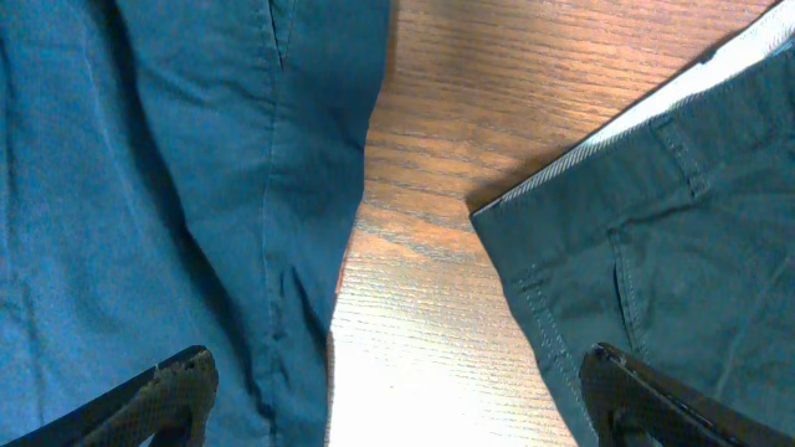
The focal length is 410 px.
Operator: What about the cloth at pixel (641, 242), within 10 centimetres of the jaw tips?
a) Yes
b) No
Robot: b
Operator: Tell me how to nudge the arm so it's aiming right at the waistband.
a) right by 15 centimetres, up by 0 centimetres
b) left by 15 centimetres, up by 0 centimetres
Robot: a
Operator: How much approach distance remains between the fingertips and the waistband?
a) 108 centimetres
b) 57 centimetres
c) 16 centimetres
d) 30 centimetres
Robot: c
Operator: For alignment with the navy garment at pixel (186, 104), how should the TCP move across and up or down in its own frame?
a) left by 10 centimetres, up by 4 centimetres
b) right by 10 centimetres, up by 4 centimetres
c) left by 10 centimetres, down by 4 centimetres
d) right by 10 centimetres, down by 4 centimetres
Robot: a
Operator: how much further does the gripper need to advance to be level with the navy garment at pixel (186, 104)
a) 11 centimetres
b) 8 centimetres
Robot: a
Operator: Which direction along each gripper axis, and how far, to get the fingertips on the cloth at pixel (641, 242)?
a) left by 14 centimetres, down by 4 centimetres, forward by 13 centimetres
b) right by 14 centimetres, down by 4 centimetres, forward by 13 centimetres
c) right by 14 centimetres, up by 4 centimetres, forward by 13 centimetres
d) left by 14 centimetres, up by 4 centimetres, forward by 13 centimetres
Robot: b
